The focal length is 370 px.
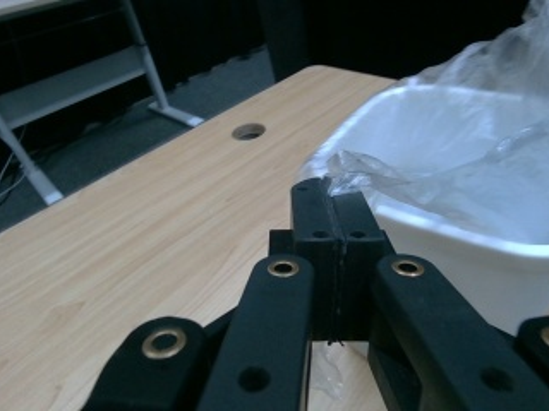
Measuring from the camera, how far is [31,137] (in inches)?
75.58

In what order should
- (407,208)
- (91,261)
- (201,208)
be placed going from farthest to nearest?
(201,208) → (91,261) → (407,208)

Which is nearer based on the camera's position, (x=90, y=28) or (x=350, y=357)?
(x=350, y=357)

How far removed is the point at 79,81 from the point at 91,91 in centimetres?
7.4

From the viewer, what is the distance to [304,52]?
1.180 m

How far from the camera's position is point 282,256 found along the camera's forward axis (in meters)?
0.080

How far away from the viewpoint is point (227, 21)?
2492mm

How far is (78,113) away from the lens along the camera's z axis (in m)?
2.056

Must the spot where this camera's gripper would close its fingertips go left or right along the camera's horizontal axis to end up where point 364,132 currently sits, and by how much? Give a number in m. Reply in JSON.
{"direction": "right", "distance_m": 0.038}

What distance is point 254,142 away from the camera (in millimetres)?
516

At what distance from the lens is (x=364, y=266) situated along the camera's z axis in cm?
8.4

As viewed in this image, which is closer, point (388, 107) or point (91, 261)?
point (388, 107)

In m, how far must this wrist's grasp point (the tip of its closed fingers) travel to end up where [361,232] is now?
0.025

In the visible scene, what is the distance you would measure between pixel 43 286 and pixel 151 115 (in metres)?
2.017

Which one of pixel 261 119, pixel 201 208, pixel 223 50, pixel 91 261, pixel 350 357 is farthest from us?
pixel 223 50

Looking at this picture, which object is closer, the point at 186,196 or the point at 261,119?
the point at 186,196

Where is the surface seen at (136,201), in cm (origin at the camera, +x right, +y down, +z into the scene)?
(-16.3, -0.5, 44.9)

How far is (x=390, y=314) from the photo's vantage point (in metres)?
0.068

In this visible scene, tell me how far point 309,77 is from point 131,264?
45.9cm

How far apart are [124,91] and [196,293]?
2.175m

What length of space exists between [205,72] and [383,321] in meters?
2.656

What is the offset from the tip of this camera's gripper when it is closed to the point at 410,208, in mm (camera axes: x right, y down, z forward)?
(44, -1, 48)

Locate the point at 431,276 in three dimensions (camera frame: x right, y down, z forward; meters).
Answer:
(0.030, 0.014, 0.071)

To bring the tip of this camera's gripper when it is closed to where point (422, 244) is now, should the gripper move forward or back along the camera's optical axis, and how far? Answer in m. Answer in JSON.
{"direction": "forward", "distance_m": 0.047}

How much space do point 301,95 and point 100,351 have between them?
0.471 meters

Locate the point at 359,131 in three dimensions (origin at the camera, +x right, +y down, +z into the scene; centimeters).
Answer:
(5.0, -4.4, 21.6)

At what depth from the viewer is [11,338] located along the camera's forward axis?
1.062 feet
